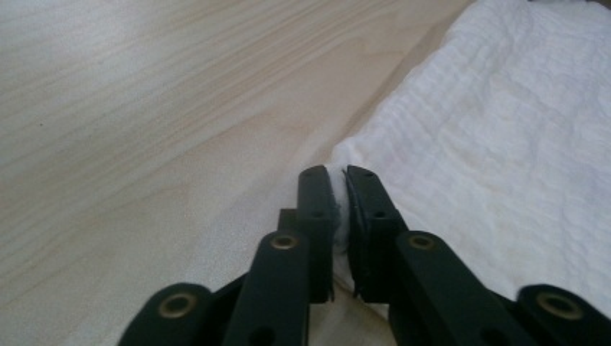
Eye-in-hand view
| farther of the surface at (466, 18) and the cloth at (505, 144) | surface at (466, 18) |
